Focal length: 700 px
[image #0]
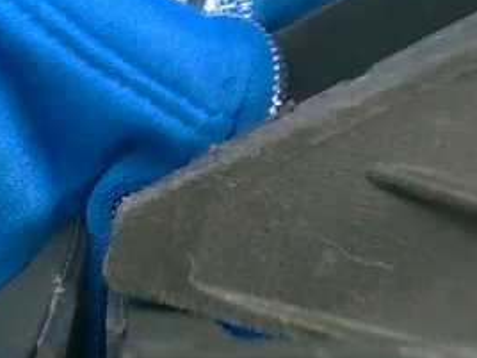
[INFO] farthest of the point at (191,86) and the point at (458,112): The point at (191,86)
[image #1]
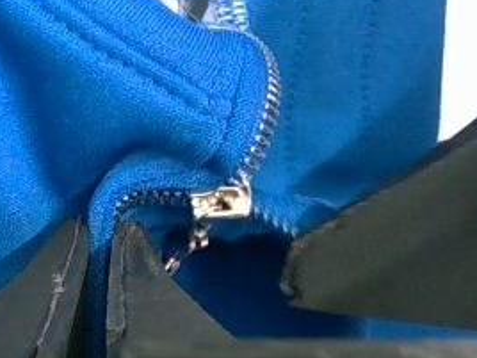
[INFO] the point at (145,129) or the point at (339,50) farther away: The point at (339,50)
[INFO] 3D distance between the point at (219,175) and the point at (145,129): 1.9 centimetres
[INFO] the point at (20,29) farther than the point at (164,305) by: 4.0 centimetres
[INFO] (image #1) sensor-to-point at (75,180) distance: 14.5 centimetres
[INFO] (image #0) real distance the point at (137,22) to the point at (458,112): 7.2 centimetres
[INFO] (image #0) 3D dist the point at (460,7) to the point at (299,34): 3.2 centimetres
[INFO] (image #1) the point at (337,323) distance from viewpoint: 16.9 centimetres
